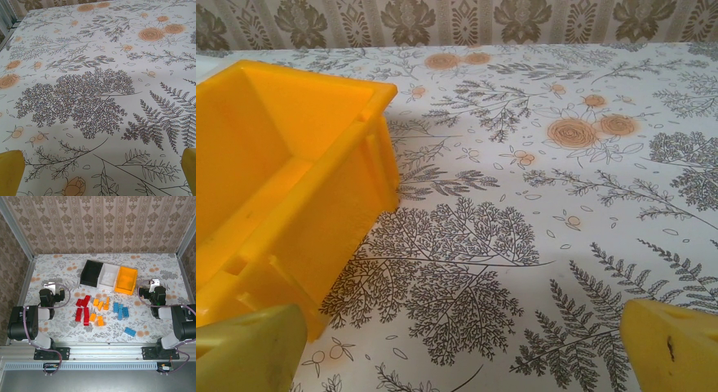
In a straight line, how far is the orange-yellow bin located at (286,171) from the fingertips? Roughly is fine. 21 centimeters
